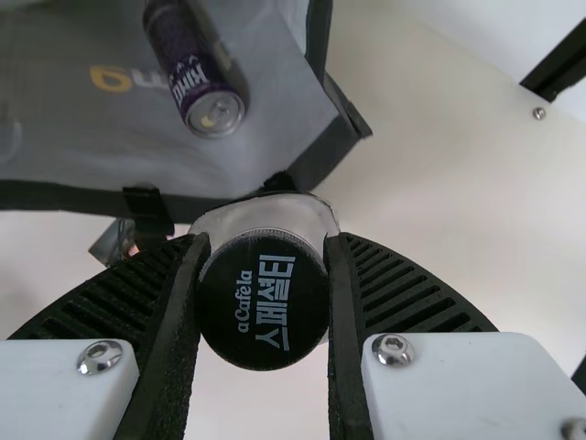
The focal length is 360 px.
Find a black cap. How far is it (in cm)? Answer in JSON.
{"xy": [263, 291], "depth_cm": 9.8}
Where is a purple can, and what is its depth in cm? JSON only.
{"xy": [211, 105], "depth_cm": 30.2}
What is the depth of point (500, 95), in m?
0.40
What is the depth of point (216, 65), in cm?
31.9
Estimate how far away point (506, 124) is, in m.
0.39
